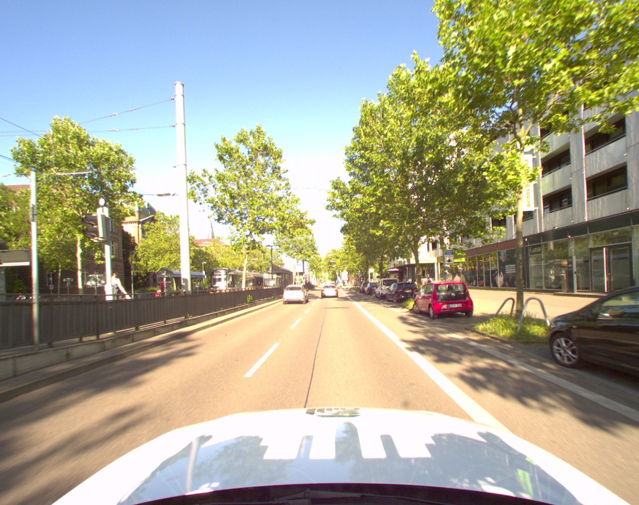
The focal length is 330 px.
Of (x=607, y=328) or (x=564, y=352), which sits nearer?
(x=607, y=328)

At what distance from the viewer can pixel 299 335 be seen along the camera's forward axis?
9.36m

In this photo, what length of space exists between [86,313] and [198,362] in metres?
2.70

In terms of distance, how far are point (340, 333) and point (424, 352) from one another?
3.16 meters

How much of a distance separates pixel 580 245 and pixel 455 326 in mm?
13771

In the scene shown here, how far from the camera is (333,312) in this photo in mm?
16437

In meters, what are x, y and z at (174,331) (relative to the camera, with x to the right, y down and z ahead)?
(-4.26, 2.33, 9.69)

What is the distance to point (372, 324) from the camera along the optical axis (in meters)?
11.3

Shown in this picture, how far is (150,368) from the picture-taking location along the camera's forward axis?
5948 mm

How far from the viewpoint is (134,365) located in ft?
20.0

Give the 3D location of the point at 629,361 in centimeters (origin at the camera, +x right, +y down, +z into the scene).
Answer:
(414, 144, 418)

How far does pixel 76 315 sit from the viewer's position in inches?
260

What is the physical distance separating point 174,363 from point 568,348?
709cm

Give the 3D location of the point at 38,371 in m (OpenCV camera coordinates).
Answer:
(-4.63, 1.95, 5.43)

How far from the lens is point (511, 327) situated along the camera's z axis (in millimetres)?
7999

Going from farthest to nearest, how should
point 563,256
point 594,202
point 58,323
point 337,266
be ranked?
point 337,266, point 563,256, point 594,202, point 58,323

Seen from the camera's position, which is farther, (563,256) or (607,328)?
(563,256)

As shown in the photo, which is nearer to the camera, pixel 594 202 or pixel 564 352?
pixel 564 352

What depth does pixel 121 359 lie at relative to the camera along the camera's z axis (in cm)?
678

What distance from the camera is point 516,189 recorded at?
8800mm

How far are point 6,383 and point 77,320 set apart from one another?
6.40 feet

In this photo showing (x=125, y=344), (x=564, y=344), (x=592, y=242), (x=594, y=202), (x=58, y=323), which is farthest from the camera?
(x=594, y=202)

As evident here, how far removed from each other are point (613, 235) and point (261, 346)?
21396 millimetres
